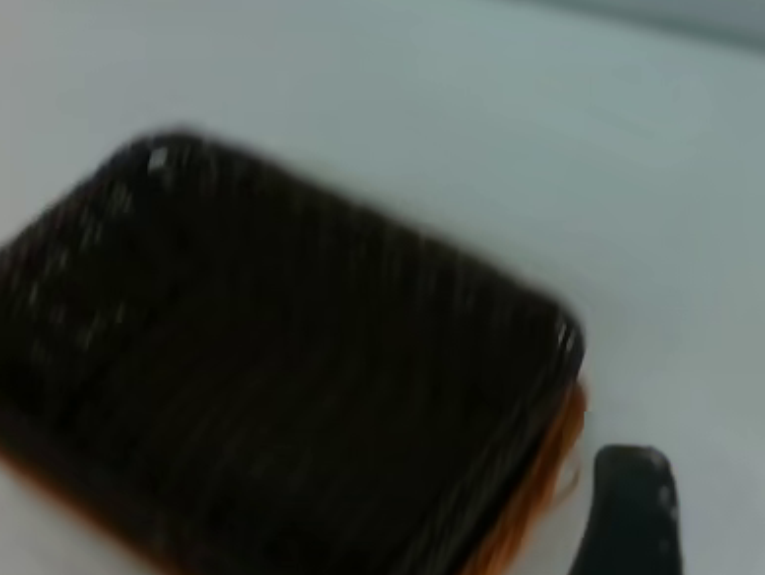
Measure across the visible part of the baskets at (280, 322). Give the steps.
Actual size ≈ 20.0 cm
Edge pixels: (134, 542), (360, 203)
Size in the image = √((360 - 134)² + (542 - 203)²) = 407 px
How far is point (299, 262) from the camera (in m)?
0.685
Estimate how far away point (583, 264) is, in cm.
75.6
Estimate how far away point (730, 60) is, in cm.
85.6
